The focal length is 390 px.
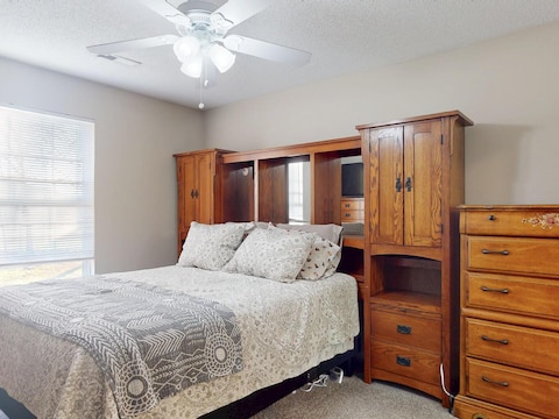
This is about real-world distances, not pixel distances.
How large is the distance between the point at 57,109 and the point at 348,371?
3.32 metres

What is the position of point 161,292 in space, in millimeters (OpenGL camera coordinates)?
(-695, -489, -2259)

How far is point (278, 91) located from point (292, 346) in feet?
8.80

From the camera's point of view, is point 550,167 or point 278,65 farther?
point 278,65

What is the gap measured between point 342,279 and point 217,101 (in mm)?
2610

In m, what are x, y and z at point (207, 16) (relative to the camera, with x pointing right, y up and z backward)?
(-0.36, 0.97, -1.95)

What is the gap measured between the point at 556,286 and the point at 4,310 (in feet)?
9.53

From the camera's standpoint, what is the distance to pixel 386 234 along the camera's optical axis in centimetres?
282

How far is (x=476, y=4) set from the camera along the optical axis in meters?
2.34

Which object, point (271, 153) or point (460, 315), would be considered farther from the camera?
point (271, 153)

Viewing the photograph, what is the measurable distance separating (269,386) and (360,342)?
1287 mm

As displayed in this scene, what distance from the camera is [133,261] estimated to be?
4025mm

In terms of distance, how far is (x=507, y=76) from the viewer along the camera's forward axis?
9.09 feet

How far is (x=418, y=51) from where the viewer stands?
119 inches

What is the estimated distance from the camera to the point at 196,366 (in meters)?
1.71

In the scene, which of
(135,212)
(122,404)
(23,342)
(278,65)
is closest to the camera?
(122,404)

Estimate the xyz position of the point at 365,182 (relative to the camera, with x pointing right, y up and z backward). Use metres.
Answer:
(0.64, 0.21, -2.95)

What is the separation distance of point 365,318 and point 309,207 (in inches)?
45.3

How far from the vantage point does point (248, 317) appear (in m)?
2.03

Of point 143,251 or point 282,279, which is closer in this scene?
point 282,279

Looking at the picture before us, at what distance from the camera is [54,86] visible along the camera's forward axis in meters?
3.38

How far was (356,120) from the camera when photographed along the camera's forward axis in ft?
11.5

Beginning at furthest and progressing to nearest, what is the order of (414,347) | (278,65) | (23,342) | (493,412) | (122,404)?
(278,65), (414,347), (493,412), (23,342), (122,404)
